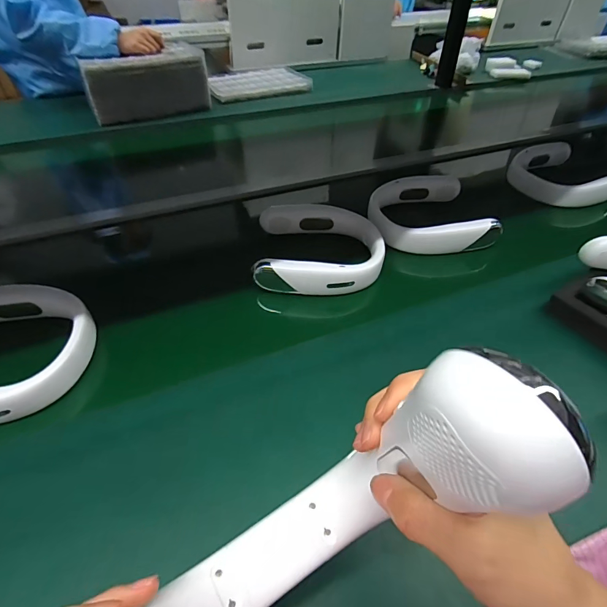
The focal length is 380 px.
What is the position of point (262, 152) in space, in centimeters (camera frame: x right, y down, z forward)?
(-18.4, -67.0, 167.1)

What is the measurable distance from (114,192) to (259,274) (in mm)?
1025

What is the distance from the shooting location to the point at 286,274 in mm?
537

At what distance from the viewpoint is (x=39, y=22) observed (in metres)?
0.99

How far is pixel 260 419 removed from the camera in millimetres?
477

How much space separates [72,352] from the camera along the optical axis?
0.44 meters

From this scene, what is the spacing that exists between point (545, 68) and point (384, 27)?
0.70m

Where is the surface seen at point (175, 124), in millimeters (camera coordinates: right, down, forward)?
(-384, -539, 1127)

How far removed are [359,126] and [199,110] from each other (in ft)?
2.68

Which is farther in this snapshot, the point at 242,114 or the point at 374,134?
the point at 374,134

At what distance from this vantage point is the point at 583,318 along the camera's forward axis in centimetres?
49.1

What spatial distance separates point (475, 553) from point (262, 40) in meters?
1.61

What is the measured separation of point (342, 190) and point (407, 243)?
1161mm

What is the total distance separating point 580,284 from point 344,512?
469mm

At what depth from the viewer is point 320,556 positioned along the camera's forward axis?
23.1cm

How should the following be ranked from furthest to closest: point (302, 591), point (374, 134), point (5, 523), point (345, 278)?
point (374, 134), point (345, 278), point (5, 523), point (302, 591)

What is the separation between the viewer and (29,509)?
1.302ft

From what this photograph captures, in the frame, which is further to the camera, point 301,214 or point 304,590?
point 301,214

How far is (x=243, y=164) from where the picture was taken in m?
1.67

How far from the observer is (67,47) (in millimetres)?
1034

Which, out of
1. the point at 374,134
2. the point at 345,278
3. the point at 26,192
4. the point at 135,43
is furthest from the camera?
the point at 374,134

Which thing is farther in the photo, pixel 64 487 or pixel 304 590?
pixel 64 487

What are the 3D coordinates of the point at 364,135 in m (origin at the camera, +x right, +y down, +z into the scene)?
(0.281, -0.772, 1.728)
